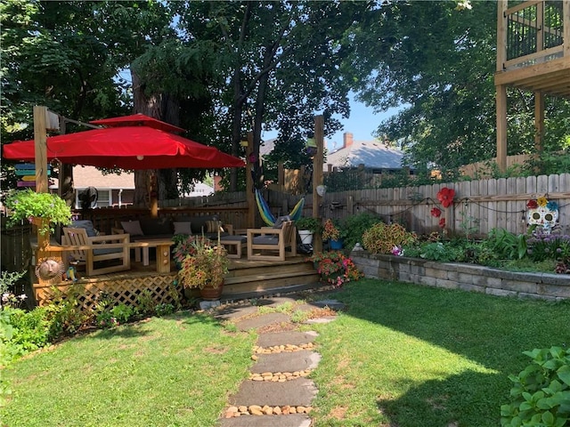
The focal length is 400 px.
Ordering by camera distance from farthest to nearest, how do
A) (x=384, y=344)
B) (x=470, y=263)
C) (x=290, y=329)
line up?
(x=470, y=263)
(x=290, y=329)
(x=384, y=344)

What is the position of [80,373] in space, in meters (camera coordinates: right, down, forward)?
(-1.79, 1.40, 3.53)

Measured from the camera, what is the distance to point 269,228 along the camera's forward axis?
6934 millimetres

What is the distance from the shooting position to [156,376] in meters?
3.34

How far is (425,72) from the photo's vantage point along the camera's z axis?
11.2m

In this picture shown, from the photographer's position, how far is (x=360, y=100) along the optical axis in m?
13.1

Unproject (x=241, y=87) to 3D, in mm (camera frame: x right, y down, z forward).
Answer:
(-1192, -3478, 11133)

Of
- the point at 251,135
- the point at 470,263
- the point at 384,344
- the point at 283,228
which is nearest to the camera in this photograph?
the point at 384,344

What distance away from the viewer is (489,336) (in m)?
3.58

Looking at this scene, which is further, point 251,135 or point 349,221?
point 251,135

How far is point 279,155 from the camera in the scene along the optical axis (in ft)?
43.1

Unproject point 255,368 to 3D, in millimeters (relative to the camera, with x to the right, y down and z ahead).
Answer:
(-253, 1317, 3418)

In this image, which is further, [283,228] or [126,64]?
[126,64]

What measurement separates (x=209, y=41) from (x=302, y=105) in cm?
403

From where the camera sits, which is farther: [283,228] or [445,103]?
[445,103]

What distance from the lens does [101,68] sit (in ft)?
34.2

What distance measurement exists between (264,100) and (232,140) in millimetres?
1654

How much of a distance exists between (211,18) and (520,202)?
777cm

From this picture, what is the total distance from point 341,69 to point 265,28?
86.5 inches

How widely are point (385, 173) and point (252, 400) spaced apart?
23.9 feet

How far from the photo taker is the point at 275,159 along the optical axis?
13.2 meters

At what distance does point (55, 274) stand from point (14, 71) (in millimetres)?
6896

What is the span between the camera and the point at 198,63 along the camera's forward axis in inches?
345
